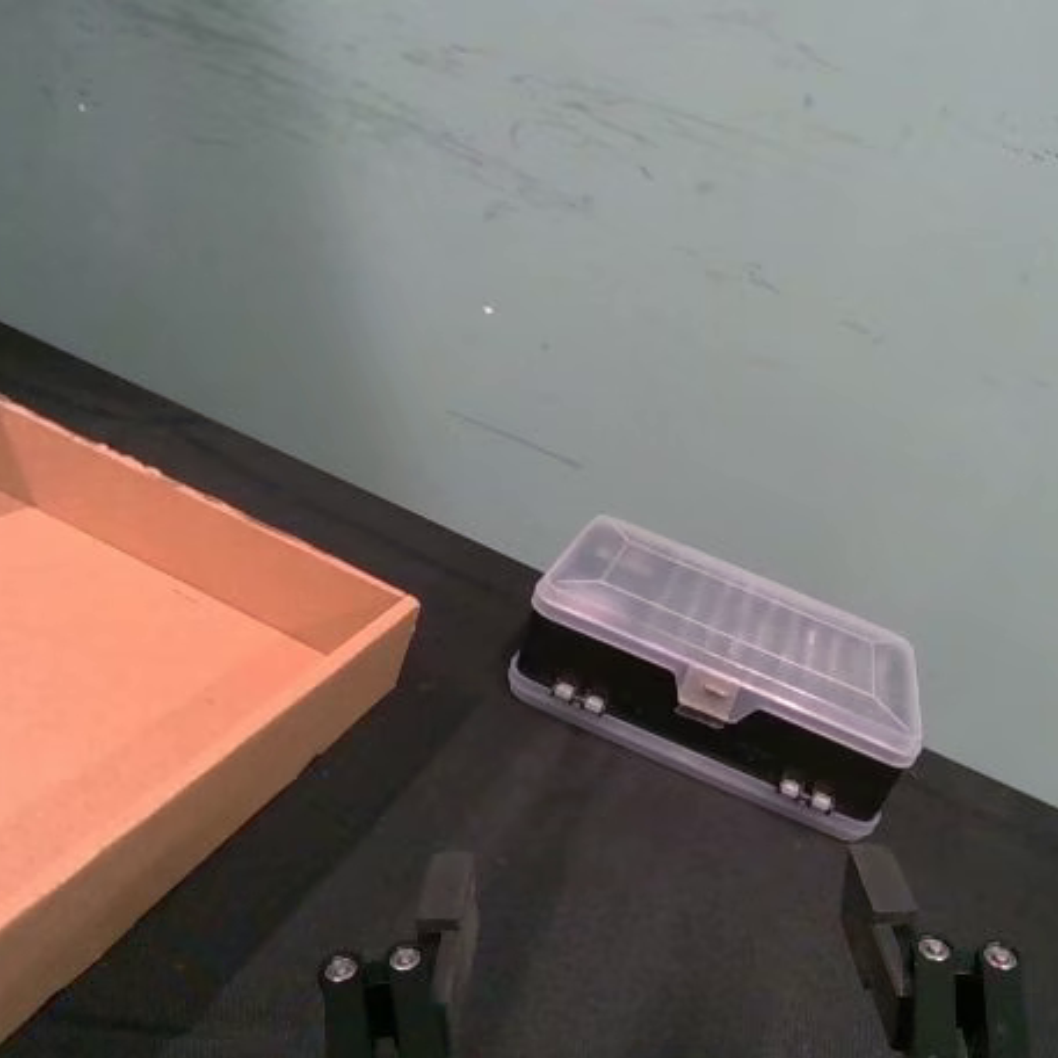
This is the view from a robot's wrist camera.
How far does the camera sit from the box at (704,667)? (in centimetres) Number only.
33.6

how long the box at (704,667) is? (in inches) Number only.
5.9

